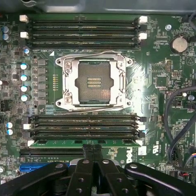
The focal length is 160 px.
Prompt: Range to the processor socket near (94, 83)?
Response: 21.5cm

Prompt: Say the depth of the motherboard near (159, 98).
Response: 22.7cm

Prompt: How far off is the point at (147, 125) from whoever took this picture?
Response: 22.7cm

Prompt: How far does the point at (0, 108) sit from the point at (40, 49)?
Response: 9.5cm

Prompt: How far does the camera sit from the point at (189, 100)?
Response: 22.8cm

Prompt: What is the distance between the camera and the point at (95, 67)?
Response: 21.4cm

Prompt: I want to know how far the processor socket near (94, 83) is from the motherboard near (159, 98).
Response: 9.2cm

Prompt: depth of the point at (0, 108)
Response: 20.1cm

